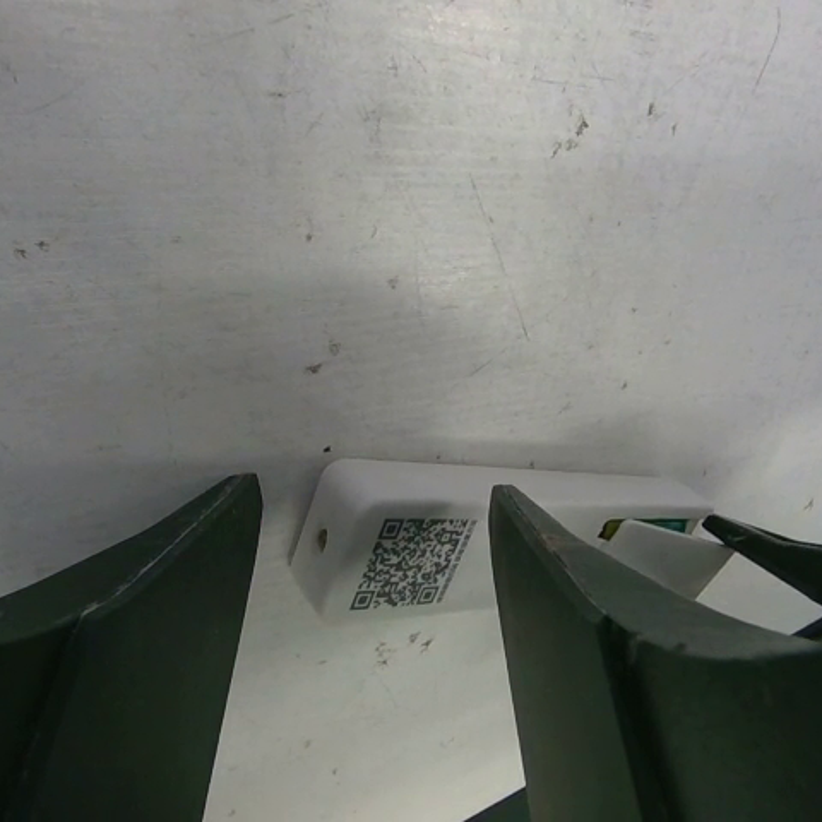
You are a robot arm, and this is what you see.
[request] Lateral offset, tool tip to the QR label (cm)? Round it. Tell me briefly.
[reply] Approximately 1cm to the right.
